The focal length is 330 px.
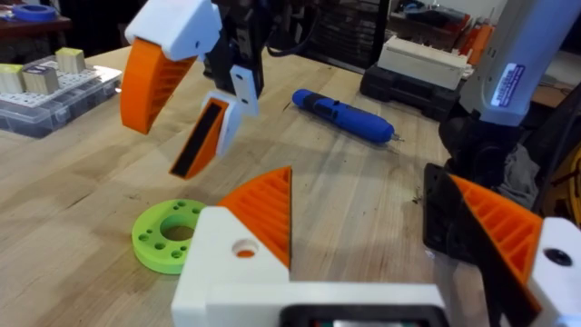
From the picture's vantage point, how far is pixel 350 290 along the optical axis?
0.092 m

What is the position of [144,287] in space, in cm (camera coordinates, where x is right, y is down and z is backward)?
(-12.6, 10.6, -29.2)

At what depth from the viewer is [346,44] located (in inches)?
59.08

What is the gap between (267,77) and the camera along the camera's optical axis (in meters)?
0.733

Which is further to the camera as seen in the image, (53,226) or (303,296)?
(53,226)

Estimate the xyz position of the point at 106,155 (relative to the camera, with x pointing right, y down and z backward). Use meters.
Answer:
(-0.231, -0.014, -0.422)

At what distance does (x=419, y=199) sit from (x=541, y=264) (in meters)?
0.384

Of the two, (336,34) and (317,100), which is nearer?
(317,100)

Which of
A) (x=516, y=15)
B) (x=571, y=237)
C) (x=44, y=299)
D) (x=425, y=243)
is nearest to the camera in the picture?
(x=571, y=237)

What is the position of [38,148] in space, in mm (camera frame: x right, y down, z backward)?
(-308, -23, -409)

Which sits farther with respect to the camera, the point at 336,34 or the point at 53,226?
the point at 336,34

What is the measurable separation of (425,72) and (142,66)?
0.655m

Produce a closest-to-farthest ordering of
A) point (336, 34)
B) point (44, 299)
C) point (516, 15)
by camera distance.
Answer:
point (44, 299) → point (516, 15) → point (336, 34)

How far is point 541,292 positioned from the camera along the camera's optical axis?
0.094 m

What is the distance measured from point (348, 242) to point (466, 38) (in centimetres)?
156.0

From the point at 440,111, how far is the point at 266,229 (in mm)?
674

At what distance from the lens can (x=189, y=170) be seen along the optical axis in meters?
0.314

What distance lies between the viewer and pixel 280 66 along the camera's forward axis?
802 millimetres

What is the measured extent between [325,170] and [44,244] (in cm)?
33.9

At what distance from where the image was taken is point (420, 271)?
364 millimetres

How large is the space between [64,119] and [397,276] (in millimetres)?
468

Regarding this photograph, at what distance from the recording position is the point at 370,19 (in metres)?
1.416

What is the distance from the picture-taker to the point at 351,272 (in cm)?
34.5
